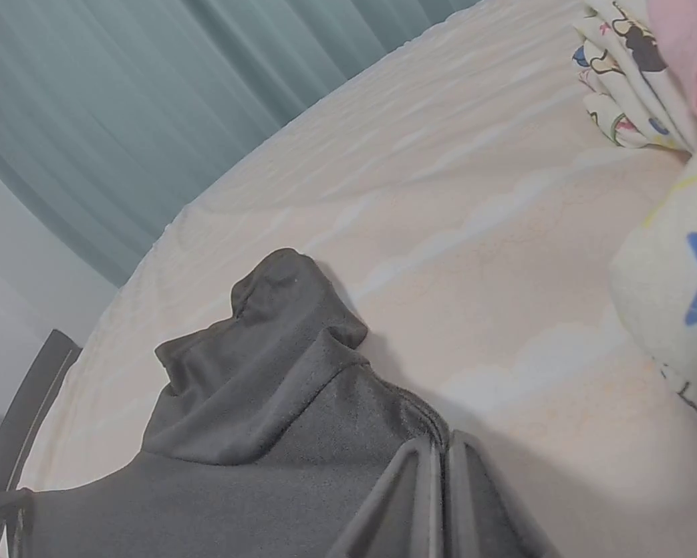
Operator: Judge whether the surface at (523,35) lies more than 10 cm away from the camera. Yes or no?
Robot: yes
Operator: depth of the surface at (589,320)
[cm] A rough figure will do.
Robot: 8 cm
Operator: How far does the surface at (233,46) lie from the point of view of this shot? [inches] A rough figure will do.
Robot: 46 in
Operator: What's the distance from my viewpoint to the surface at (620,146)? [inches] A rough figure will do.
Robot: 4 in
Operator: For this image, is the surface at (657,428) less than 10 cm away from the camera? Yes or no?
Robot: yes
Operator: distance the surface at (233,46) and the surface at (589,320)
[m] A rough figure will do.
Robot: 1.49 m
